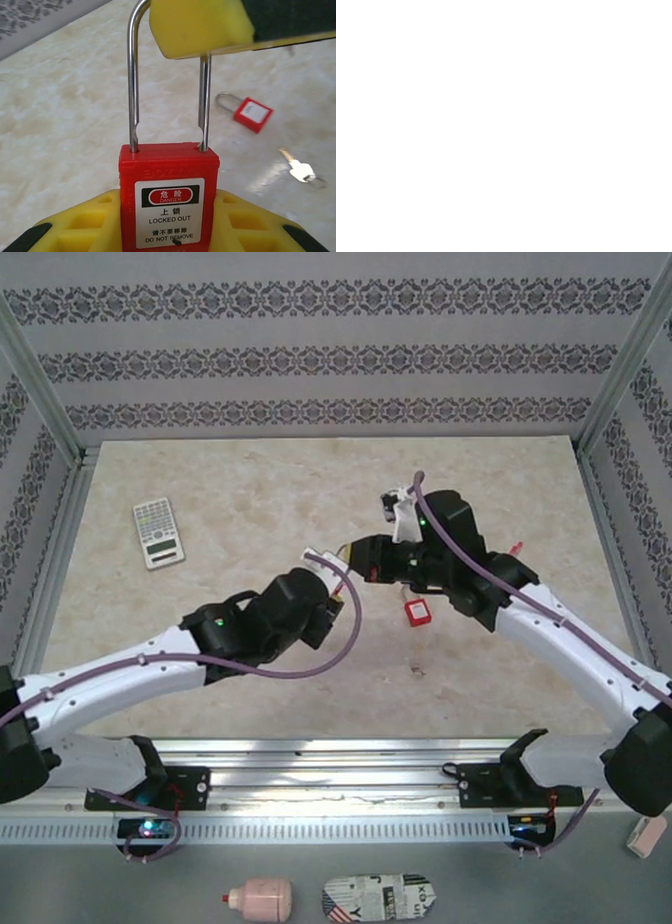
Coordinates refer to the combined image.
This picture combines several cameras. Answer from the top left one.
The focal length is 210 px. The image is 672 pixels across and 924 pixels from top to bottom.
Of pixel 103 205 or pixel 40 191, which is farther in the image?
pixel 40 191

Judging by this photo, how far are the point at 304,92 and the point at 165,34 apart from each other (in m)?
0.353

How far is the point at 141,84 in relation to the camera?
0.391 meters

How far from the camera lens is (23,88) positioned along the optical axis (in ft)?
1.422

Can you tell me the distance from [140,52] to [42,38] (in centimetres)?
27.3

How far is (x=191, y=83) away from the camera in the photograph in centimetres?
37.4

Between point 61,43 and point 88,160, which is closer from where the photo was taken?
point 88,160

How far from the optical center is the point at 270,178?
0.281 meters

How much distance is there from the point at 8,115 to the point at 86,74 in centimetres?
17.2

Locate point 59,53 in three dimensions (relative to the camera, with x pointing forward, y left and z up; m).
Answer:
(0.468, 0.241, 0.170)

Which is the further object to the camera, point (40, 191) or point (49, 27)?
point (49, 27)

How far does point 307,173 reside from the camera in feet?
0.907

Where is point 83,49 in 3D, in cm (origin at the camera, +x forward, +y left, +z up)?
(46.1, 18.2, 17.6)

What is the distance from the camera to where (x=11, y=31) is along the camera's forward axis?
465 mm

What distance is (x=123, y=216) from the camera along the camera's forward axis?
0.079m

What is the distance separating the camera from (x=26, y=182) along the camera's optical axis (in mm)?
332

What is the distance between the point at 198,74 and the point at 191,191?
1.080 feet
